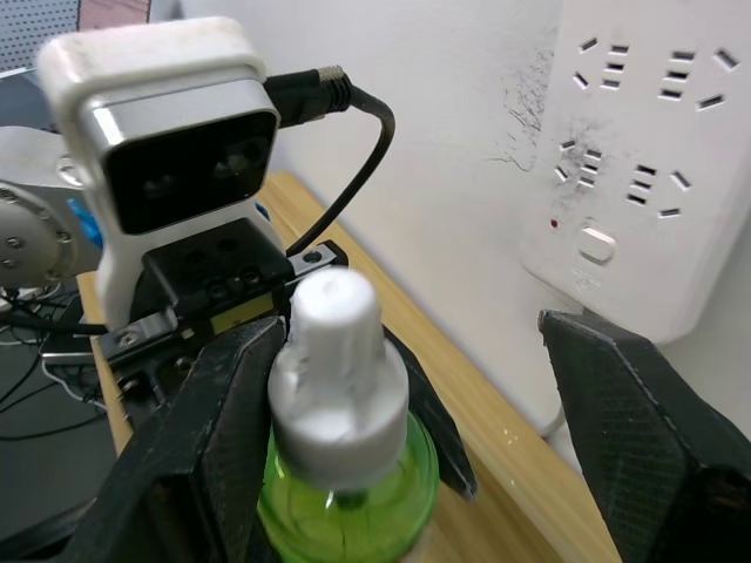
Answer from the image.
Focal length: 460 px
I need the width of the white cap located at (337, 381). Tell me briefly. Maybe 2.7 cm.
Find the real distance, not the image one, between the white cap located at (337, 381) and the bottle located at (350, 480). Tell me briefly. Just about 2.1 cm.
